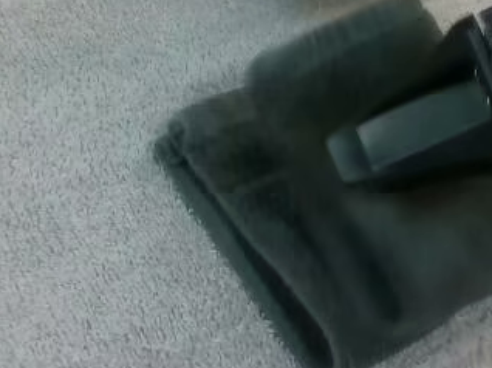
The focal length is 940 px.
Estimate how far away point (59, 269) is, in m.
0.348
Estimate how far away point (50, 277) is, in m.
0.345
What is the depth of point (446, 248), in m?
0.387
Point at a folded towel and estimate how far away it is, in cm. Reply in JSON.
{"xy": [310, 203], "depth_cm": 38.4}
